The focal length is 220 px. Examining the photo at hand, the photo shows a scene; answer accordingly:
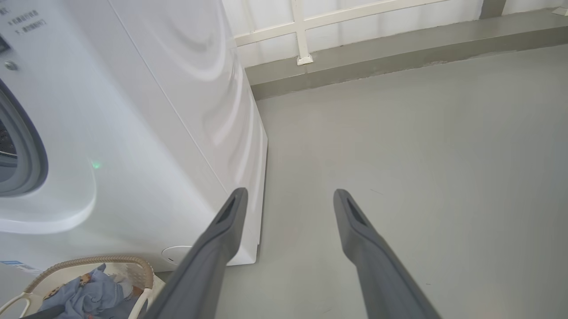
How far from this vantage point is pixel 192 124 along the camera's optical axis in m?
0.279

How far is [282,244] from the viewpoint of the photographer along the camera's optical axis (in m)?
0.460

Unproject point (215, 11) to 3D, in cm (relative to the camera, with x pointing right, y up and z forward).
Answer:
(-13.0, 28.1, 40.8)

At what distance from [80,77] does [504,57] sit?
1.233 meters

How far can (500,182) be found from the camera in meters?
0.439

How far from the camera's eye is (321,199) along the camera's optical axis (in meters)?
0.522

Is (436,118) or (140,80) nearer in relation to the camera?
(140,80)

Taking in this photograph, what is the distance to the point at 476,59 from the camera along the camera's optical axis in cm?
82.7

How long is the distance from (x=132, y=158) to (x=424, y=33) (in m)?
1.195

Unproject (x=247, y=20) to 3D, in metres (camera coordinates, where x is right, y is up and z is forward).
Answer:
(-0.147, 0.555, 0.865)

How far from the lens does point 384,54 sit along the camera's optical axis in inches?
34.46

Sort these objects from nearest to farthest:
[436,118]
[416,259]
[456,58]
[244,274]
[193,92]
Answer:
[193,92] → [416,259] → [244,274] → [436,118] → [456,58]

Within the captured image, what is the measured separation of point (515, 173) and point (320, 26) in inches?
30.85

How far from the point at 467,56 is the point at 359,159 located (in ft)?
2.368

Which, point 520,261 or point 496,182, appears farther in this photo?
point 496,182

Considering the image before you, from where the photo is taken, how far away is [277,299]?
38.4cm

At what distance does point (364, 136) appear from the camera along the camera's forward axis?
2.150 feet

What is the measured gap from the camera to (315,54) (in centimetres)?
104.5

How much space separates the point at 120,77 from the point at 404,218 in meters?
0.502

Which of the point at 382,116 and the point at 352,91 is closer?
the point at 382,116

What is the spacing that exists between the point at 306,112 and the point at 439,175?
1.601 feet

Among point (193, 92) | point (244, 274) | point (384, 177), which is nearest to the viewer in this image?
point (193, 92)

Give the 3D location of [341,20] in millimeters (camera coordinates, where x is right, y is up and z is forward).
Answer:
(227, 548, 853)
